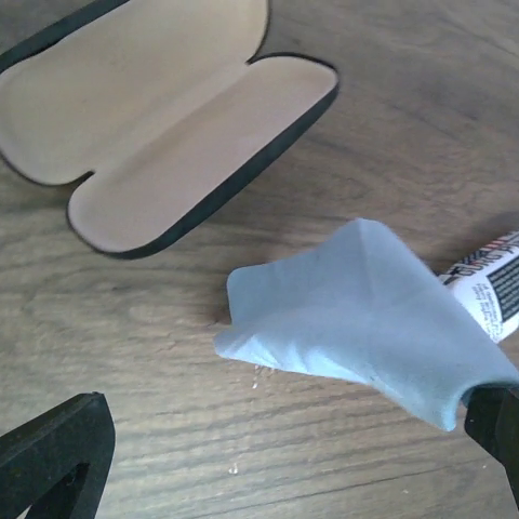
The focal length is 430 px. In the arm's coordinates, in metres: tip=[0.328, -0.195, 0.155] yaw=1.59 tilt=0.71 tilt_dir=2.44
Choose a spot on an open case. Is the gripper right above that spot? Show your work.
Open case: at (158, 119)
Spot straight below the gripper: (167, 350)
Offset right in the picture ≈ -0.009 m
Offset up in the picture ≈ 0.119 m
Picture right, in the arm's axes = (cos(yaw), sin(yaw)) = (cos(1.59), sin(1.59)) = (-0.019, 1.000)
Picture up, in the arm's axes = (-sin(yaw), cos(yaw)) = (-1.000, -0.019)
Move = offset right × picture right + offset up × picture up = -0.009 × (-0.019, 1.000) + 0.119 × (-1.000, -0.019) = (-0.119, -0.011) m
Goal = tip + move = (0.328, -0.195) + (-0.119, -0.011) = (0.209, -0.206) m
Length of the move = √((-0.119)² + (-0.011)²) = 0.120 m
Lined up (within 0.02 m)? 0.120 ≥ 0.02, so no
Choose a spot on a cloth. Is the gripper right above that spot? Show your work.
Cloth: at (358, 322)
Spot straight below the gripper: (167, 350)
Offset right in the picture ≈ 0.056 m
Offset up in the picture ≈ 0.017 m
Picture right, in the arm's axes = (cos(yaw), sin(yaw)) = (cos(1.59), sin(1.59)) = (-0.019, 1.000)
Picture up, in the arm's axes = (-sin(yaw), cos(yaw)) = (-1.000, -0.019)
Move = offset right × picture right + offset up × picture up = 0.056 × (-0.019, 1.000) + 0.017 × (-1.000, -0.019) = (-0.018, 0.056) m
Goal = tip + move = (0.328, -0.195) + (-0.018, 0.056) = (0.310, -0.139) m
Length of the move = √((-0.018)² + 0.056²) = 0.059 m
Lined up (within 0.02 m)? 0.059 ≥ 0.02, so no
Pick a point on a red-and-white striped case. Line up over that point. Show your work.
Red-and-white striped case: at (517, 275)
Spot straight below the gripper: (167, 350)
Offset right in the picture ≈ 0.238 m
Offset up in the picture ≈ 0.041 m
Picture right, in the arm's axes = (cos(yaw), sin(yaw)) = (cos(1.59), sin(1.59)) = (-0.019, 1.000)
Picture up, in the arm's axes = (-sin(yaw), cos(yaw)) = (-1.000, -0.019)
Move = offset right × picture right + offset up × picture up = 0.238 × (-0.019, 1.000) + 0.041 × (-1.000, -0.019) = (-0.046, 0.237) m
Goal = tip + move = (0.328, -0.195) + (-0.046, 0.237) = (0.282, 0.042) m
Length of the move = √((-0.046)² + 0.237²) = 0.241 m
Lined up already (within 0.02 m)? 0.241 ≥ 0.02, so no
